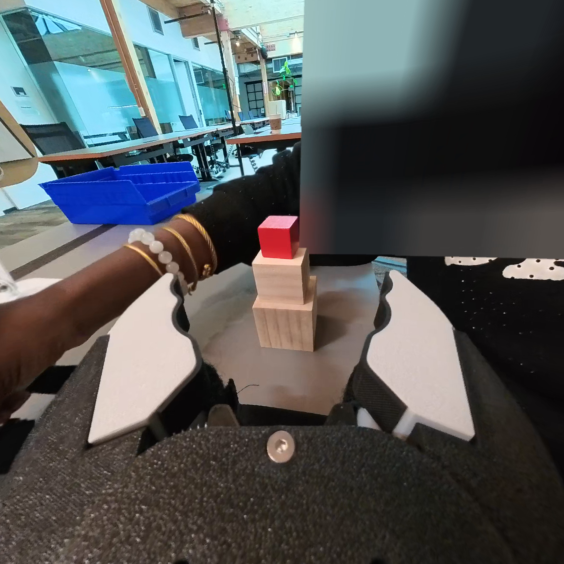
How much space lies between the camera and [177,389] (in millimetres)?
65

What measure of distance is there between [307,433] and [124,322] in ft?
0.249

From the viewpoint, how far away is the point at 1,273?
1.035 ft

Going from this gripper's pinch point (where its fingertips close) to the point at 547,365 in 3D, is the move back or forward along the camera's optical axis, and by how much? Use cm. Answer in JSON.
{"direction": "forward", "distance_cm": 1.9}

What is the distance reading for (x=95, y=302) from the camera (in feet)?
0.553

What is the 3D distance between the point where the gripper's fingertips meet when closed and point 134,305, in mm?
79

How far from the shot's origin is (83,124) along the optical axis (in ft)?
14.113

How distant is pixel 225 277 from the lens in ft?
1.106

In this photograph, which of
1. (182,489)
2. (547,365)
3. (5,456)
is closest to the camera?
(182,489)

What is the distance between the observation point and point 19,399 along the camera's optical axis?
152 millimetres

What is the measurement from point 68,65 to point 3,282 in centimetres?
608.3

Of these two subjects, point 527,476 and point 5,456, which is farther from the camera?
point 5,456

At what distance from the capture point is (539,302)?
0.178 m

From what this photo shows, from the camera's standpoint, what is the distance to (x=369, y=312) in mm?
253

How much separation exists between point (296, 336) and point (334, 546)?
17.2 centimetres

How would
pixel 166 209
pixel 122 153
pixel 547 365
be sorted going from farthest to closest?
pixel 122 153 → pixel 166 209 → pixel 547 365

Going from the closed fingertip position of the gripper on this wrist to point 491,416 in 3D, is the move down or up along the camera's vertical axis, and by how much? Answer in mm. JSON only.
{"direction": "down", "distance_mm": 41}

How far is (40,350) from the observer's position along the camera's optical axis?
145 mm

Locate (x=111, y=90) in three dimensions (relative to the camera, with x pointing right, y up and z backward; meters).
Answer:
(-3.339, 3.747, -4.633)

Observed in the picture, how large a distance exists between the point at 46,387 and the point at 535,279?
14.98 inches

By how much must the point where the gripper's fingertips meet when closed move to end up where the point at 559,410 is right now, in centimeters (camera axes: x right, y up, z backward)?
(17.6, -9.0, -0.5)

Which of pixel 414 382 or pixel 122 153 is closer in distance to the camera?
pixel 414 382

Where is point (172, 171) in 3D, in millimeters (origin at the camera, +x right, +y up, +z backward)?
(-308, 311, -668)

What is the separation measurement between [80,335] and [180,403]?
15.3cm

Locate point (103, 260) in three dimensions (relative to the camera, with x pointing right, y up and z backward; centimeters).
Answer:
(-13.7, 1.6, -18.2)

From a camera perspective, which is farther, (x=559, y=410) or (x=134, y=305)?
(x=559, y=410)

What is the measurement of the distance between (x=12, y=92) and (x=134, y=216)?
5.687 m
